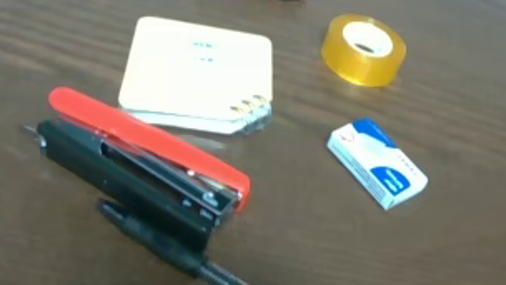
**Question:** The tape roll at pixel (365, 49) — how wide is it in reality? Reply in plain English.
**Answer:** I'd say 5.2 centimeters.

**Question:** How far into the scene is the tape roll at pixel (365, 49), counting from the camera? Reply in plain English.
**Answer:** Somewhere near 36.2 centimeters.

